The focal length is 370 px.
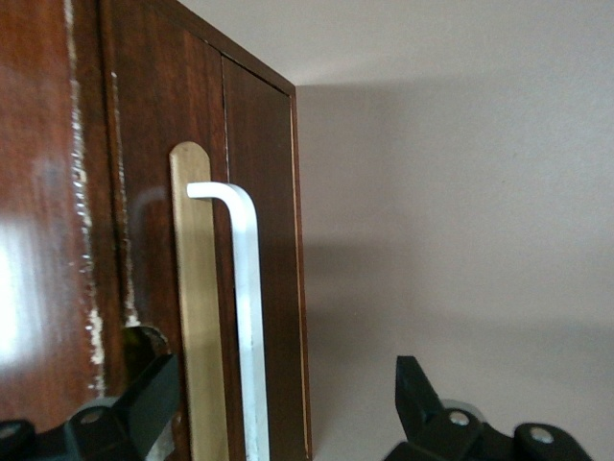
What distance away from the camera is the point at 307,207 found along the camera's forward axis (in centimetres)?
33.0

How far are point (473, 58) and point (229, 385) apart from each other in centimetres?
28.1

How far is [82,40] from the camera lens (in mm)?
136

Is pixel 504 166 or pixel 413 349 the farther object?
pixel 413 349

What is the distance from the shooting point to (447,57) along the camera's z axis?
0.279m

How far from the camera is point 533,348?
274mm

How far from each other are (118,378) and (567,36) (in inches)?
13.15

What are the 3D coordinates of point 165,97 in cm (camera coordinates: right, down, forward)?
(-6.9, -6.5, 17.5)

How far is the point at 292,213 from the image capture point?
31.7 cm

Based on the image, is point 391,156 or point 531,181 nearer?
point 531,181

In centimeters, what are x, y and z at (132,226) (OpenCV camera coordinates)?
(-7.5, -0.4, 15.7)

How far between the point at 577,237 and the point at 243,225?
234mm

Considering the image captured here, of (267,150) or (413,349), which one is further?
(413,349)

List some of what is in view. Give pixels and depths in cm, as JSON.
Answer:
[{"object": "handle", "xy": [247, 317], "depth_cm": 18.0}, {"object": "pale strip", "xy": [196, 307], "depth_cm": 19.0}]

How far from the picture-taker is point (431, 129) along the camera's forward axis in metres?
0.287

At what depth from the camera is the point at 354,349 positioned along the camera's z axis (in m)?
0.325

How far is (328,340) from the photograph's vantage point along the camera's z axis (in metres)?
0.334

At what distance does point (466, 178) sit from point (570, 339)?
13.7cm
